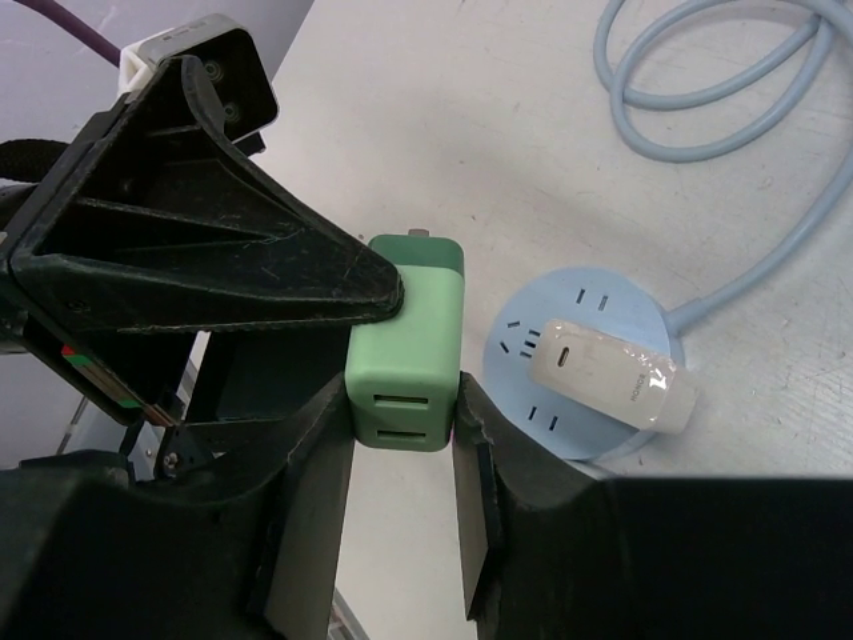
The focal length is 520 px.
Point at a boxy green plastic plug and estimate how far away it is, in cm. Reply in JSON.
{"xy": [401, 376], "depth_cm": 11.6}
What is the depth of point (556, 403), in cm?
26.7
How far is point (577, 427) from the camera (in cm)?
25.8
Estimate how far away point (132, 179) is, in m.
0.140
